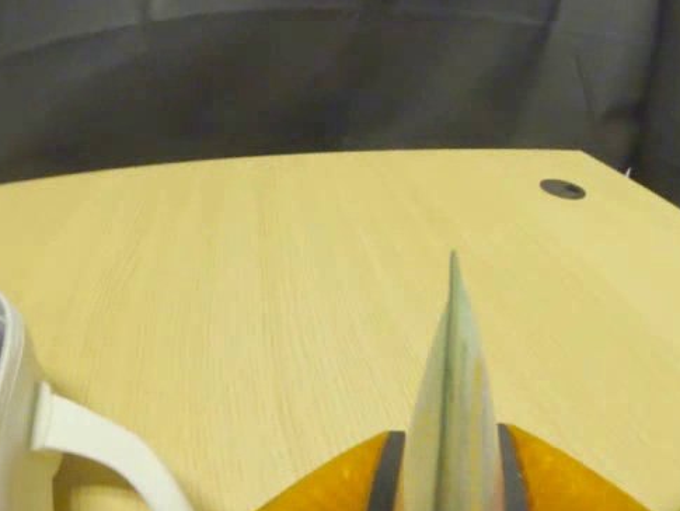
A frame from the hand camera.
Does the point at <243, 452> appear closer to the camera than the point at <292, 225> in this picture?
Yes.
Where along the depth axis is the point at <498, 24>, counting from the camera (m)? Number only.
0.664
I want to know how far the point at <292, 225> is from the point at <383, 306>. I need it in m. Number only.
0.143
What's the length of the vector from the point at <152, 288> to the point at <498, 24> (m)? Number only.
0.725
